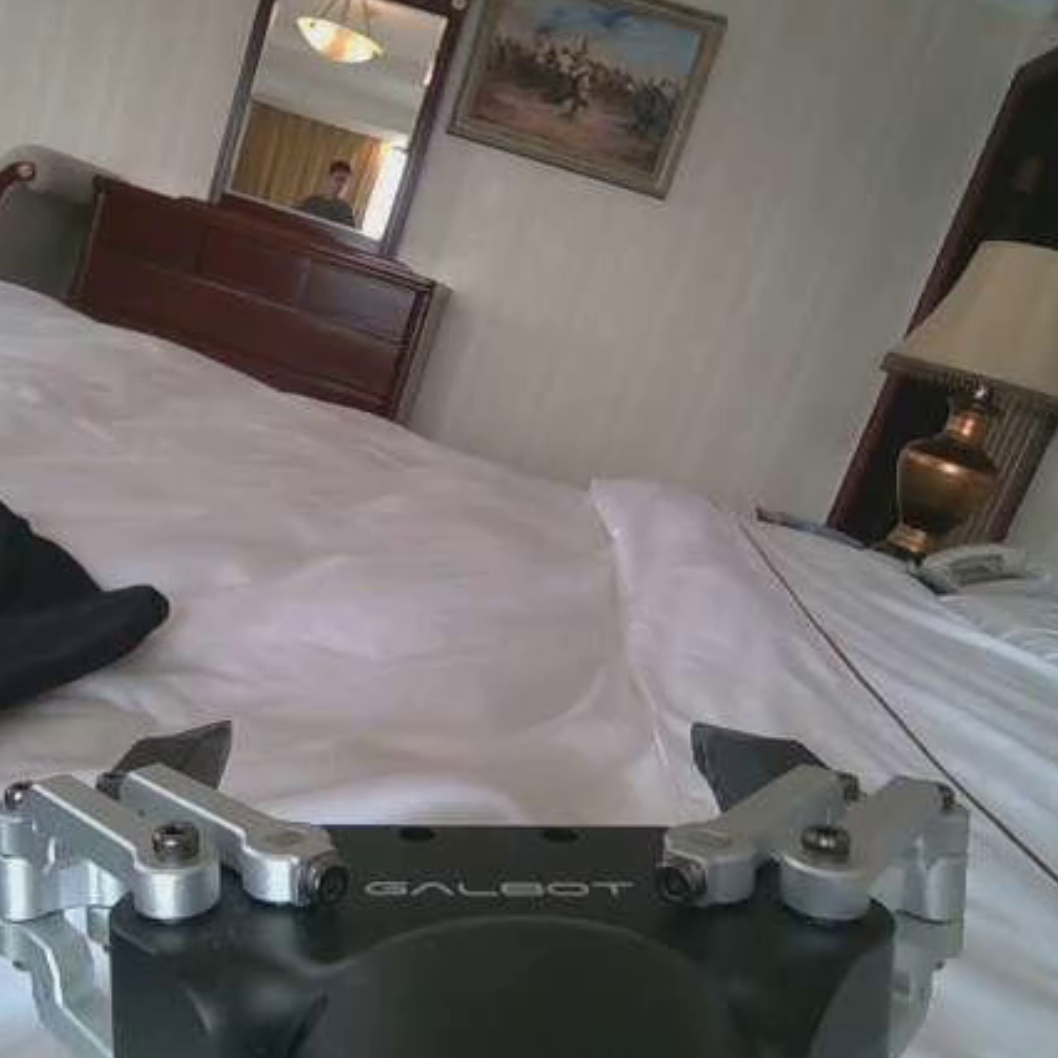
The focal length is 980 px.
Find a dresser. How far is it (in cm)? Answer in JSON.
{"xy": [321, 319], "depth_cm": 312.7}
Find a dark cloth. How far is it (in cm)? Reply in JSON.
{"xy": [326, 207], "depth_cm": 350.2}
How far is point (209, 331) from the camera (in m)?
3.17
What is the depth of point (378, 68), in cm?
338.2
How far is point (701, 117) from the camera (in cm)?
332.1
